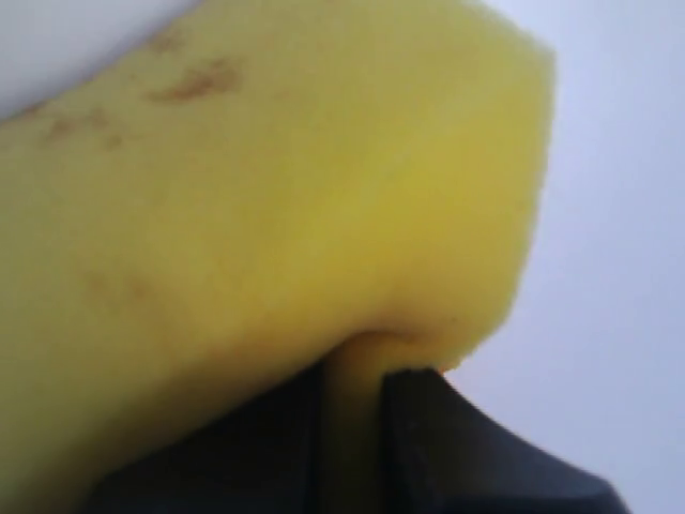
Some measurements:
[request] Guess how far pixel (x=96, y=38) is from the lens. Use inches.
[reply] 3.8 inches.
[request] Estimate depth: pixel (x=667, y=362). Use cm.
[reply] 17.8 centimeters.
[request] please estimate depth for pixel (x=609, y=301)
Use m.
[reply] 0.160 meters.
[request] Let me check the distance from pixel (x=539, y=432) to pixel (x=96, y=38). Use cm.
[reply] 16.6 centimeters.
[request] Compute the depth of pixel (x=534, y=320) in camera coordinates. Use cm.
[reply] 15.4 centimeters.
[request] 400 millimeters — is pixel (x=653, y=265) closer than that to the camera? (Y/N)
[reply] Y.
